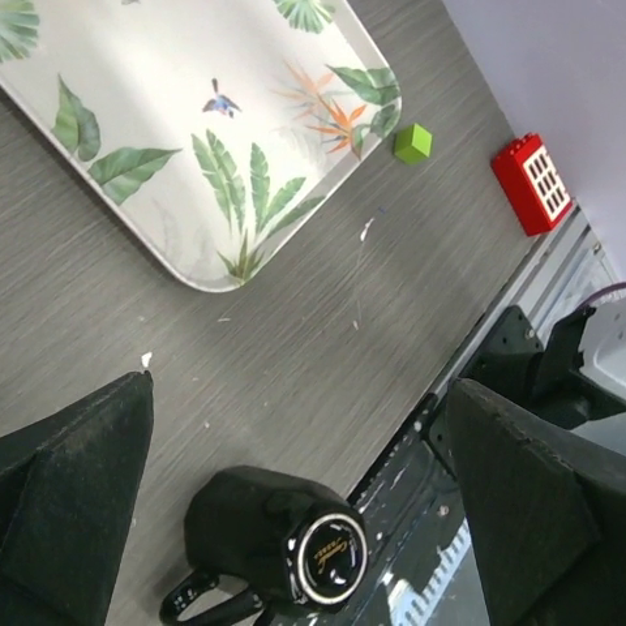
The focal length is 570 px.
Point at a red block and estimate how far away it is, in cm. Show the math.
Location: (524, 168)
Edges: (510, 142), (554, 226)
Span in pixels = √((554 - 510)² + (226 - 142)²) = 95 px
Actual span ≈ 10.4 cm
Distance from the camera = focal length × actual span / span in pixels = 570 × 10.4 / 95 = 62.4 cm
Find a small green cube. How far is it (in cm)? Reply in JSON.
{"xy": [412, 137], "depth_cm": 52.6}
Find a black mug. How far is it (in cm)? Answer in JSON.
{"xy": [274, 531], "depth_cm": 30.8}
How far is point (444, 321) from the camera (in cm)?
55.1
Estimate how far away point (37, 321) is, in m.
0.344
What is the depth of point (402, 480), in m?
0.491
